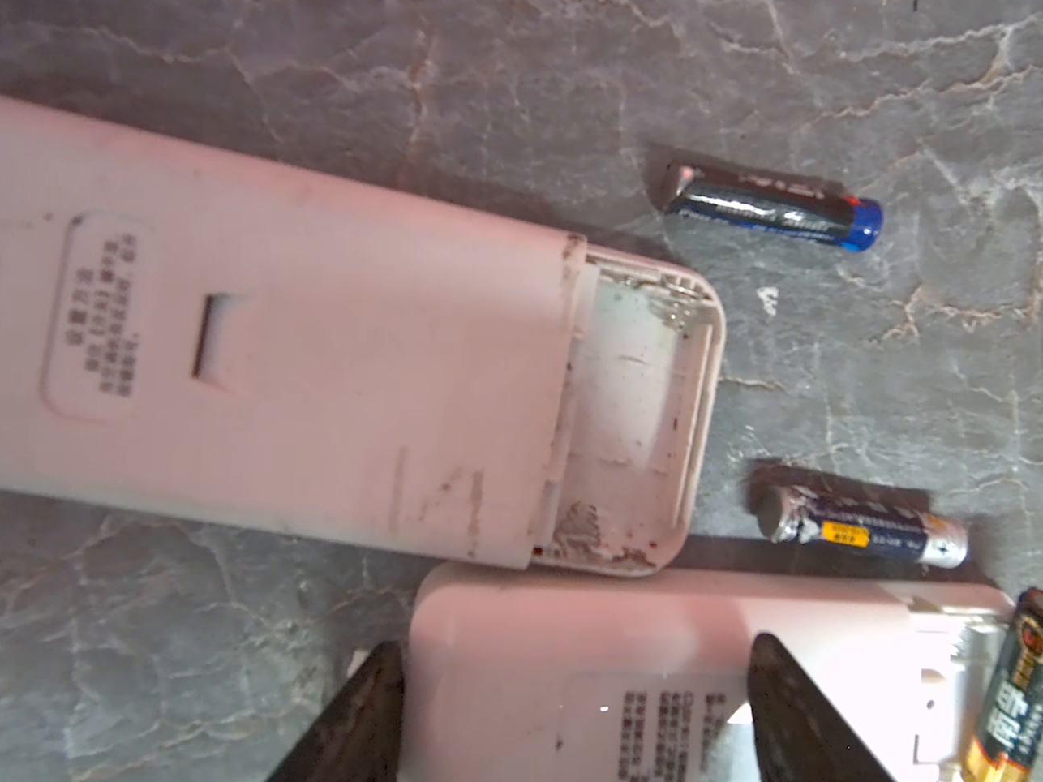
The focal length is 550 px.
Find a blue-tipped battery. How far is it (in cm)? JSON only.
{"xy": [753, 200], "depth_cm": 10.2}
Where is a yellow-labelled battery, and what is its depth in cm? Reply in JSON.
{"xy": [996, 778], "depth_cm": 10.9}
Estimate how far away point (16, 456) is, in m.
0.08
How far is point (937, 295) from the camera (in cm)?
11.9
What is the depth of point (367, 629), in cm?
10.3
